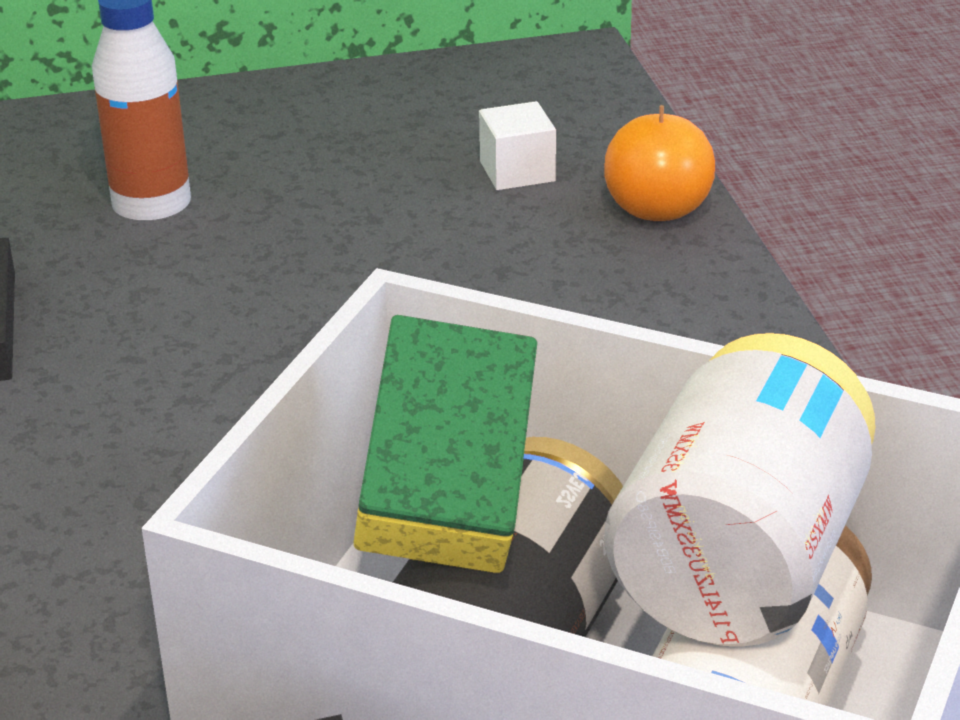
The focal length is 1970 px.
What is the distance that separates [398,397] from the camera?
780mm

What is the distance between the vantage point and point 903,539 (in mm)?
843

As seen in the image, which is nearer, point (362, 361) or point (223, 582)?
point (223, 582)

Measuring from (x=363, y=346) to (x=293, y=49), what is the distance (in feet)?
1.644

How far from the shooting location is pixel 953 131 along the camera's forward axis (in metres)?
2.732

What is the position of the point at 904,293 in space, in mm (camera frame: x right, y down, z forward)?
(516, -81, 2396)

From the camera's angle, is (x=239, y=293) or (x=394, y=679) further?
(x=239, y=293)

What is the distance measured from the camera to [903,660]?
846 millimetres

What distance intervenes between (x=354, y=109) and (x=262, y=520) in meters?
0.515

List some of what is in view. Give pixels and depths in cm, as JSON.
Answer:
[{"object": "cube", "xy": [517, 145], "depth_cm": 117.7}, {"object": "bottle", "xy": [139, 113], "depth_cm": 113.1}]

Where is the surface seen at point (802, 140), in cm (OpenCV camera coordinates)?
(44.5, -30.3, 271.9)

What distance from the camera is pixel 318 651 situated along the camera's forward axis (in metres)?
0.741

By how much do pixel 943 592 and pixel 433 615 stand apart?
0.261m

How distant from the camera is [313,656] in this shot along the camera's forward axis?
744 mm

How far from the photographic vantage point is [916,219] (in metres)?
2.539

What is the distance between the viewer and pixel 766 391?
2.466 feet

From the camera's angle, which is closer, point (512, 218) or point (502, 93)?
point (512, 218)

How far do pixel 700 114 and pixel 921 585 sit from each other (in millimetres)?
1989
